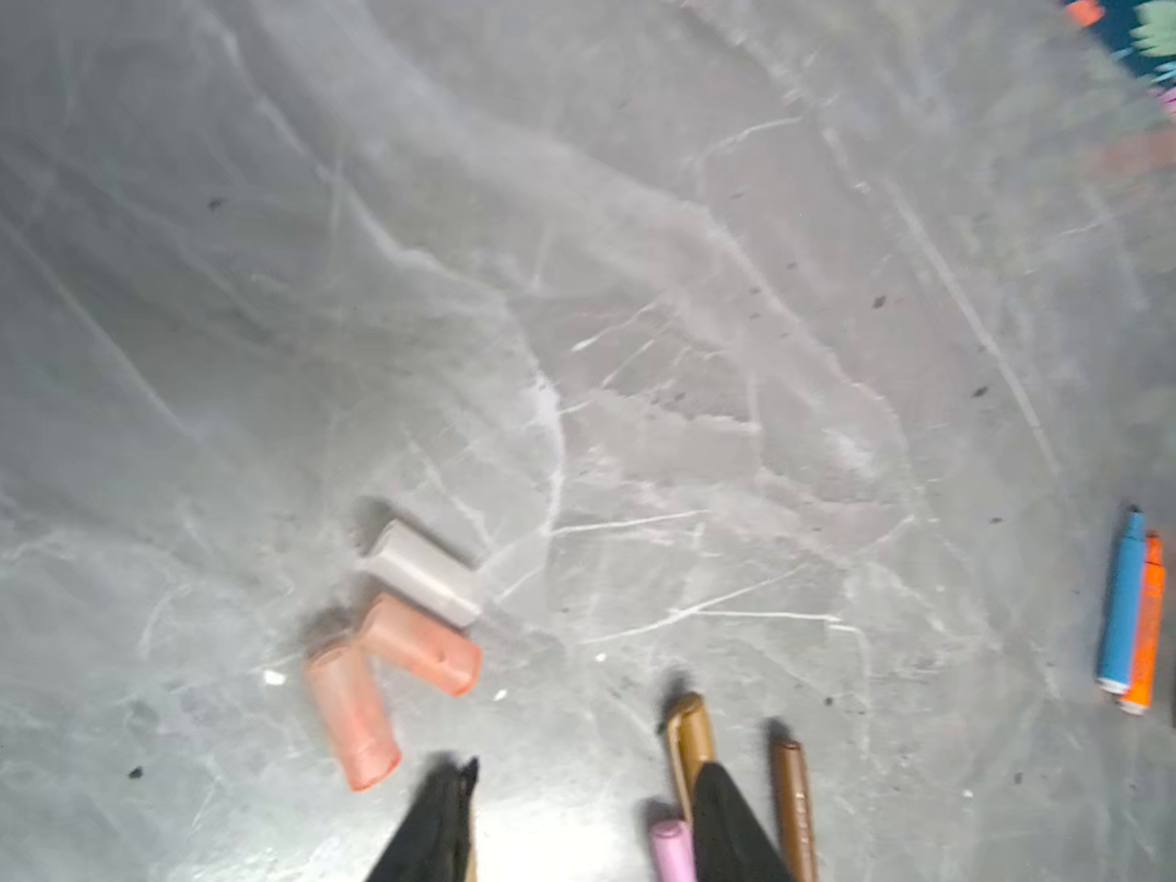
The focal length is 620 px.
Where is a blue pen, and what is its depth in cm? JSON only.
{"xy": [1131, 555], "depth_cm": 42.2}
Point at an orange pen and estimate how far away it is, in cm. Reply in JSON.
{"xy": [1137, 698], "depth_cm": 41.8}
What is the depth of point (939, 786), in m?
0.33
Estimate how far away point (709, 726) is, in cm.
23.5
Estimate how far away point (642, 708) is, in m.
0.23
